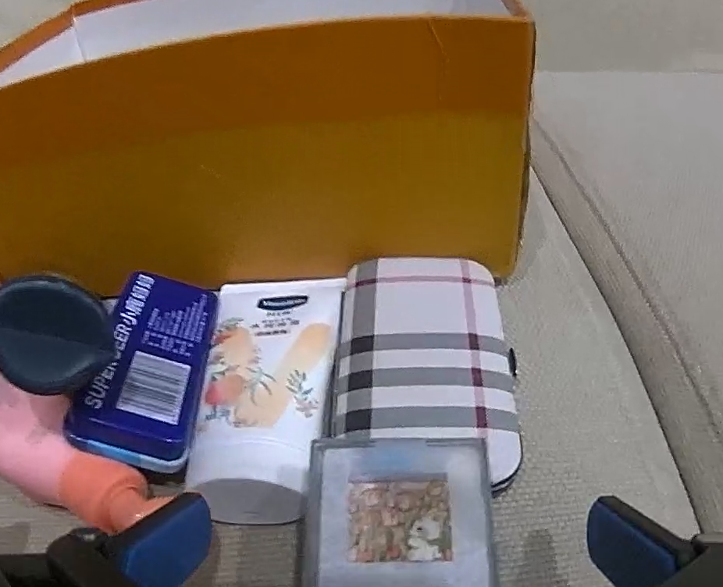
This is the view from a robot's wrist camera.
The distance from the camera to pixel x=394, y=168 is 21 cm.
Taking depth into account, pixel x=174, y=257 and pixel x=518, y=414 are 15 cm apart.
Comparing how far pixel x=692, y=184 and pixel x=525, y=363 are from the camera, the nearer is pixel x=525, y=363.
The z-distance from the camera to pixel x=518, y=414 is 19 cm.
